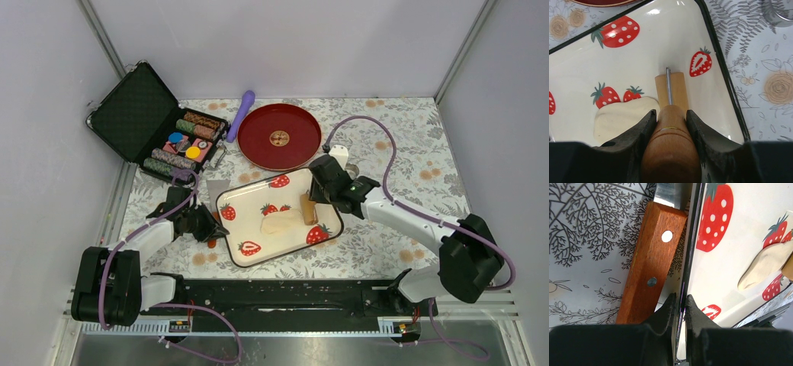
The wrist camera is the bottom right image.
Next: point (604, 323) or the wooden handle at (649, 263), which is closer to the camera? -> the wooden handle at (649, 263)
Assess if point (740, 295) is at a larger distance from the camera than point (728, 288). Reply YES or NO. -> YES
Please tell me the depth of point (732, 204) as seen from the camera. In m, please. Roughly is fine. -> 0.12 m
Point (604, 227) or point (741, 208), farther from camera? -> point (741, 208)
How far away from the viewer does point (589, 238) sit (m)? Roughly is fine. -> 0.08 m
